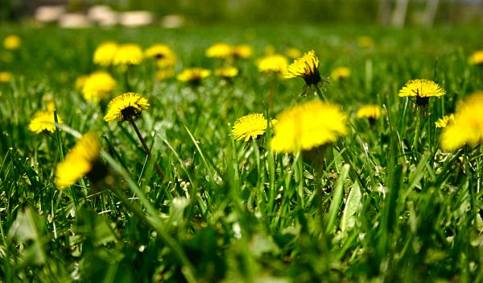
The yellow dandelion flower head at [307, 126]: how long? Approx. 4.4 centimeters.
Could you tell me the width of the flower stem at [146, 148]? Approx. 0.4 centimeters.
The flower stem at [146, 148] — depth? Approx. 43.9 centimeters.
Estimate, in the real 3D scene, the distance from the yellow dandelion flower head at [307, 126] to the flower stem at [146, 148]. Approx. 14.1 centimeters.
